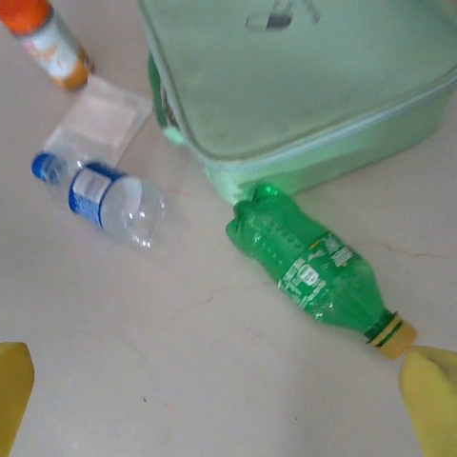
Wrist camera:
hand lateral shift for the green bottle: 0.070 meters right
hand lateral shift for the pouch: 0.071 meters right
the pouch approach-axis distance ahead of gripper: 0.234 meters
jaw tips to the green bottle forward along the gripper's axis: 0.156 meters
